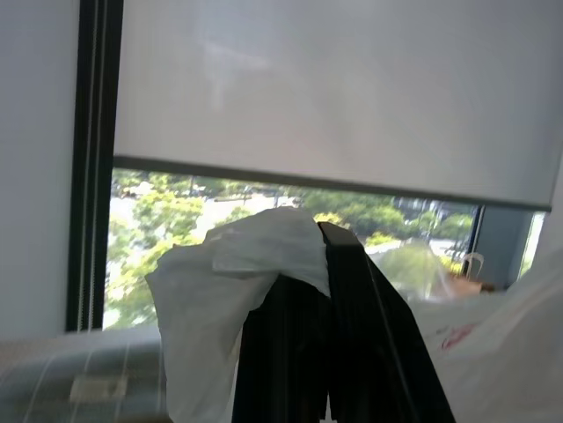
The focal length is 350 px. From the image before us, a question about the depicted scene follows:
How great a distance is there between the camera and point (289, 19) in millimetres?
798

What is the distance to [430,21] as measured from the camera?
2.885ft

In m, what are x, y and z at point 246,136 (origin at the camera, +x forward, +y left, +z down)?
(0.833, 0.085, -0.184)

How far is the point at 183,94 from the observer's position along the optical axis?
0.781 meters

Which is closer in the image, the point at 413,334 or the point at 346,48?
the point at 413,334

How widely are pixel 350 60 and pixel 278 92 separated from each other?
19.9 centimetres

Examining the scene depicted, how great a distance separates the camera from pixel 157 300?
3.93 inches

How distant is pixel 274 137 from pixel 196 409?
0.788 metres

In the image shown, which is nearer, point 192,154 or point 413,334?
point 413,334

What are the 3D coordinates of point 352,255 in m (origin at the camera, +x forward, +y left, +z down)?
(0.071, -0.014, 0.009)

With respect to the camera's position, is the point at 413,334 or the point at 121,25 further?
the point at 121,25

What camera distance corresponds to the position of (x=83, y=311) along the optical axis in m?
0.774

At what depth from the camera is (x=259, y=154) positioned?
84.8cm

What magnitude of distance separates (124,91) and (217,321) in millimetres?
782

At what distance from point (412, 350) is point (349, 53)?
89.9 cm

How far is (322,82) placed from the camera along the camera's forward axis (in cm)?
84.5

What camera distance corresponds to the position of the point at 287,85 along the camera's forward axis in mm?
828

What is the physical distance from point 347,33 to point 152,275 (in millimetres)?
878

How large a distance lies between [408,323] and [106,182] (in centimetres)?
78.6

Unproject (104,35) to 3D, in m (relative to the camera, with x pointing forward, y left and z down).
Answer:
(0.657, 0.341, -0.339)

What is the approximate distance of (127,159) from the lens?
0.766 m
